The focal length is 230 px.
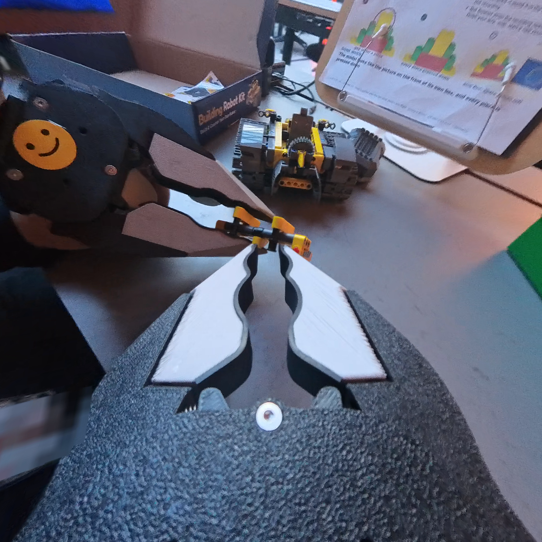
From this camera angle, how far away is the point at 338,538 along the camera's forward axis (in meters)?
0.04

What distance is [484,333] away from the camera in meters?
0.21

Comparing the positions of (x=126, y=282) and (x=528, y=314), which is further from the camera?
(x=528, y=314)

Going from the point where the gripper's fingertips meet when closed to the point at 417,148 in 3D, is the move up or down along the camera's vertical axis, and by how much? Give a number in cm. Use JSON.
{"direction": "up", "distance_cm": 21.5}

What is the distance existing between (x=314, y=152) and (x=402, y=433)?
0.25m

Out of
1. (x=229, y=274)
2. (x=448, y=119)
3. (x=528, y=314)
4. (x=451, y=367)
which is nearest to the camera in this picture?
(x=229, y=274)

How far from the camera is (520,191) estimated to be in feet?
1.28

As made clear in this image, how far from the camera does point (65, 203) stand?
0.12m

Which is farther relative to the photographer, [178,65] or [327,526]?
[178,65]

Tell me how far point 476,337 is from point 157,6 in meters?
0.76

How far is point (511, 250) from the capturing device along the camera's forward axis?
28.7cm

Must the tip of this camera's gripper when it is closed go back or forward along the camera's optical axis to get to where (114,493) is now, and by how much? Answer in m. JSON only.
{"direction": "back", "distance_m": 0.112}

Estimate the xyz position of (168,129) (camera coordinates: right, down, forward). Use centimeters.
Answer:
(-6.5, -9.0, 14.5)

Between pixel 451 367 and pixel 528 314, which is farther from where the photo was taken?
pixel 528 314

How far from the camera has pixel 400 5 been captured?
30.6 centimetres

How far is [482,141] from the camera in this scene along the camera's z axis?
0.29 m

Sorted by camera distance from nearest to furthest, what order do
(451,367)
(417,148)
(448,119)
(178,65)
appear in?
(451,367)
(448,119)
(417,148)
(178,65)

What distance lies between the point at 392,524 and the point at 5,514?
28.3cm

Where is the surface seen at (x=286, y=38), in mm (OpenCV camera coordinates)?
(123, -1791, 1752)

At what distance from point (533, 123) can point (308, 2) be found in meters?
2.06

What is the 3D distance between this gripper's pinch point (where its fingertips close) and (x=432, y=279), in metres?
0.20

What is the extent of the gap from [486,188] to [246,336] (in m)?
0.51

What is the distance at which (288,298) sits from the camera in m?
0.11

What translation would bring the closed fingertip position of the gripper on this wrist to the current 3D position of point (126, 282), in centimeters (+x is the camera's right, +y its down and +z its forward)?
(-12.7, 2.4, 4.8)

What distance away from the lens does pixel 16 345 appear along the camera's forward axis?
223mm

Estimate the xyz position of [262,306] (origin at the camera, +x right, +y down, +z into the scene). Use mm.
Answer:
(-7, 32, 202)

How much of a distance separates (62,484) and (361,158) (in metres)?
0.37
